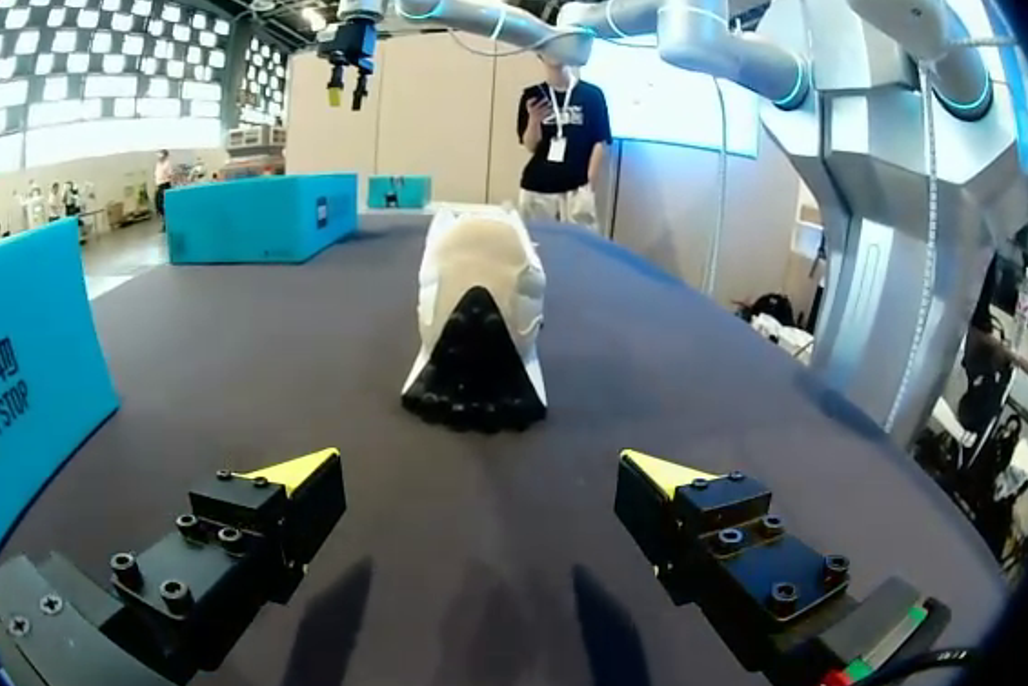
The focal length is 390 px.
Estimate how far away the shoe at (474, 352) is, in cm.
23.0
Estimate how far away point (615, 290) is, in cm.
52.6
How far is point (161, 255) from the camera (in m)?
0.608
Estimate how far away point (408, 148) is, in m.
2.374
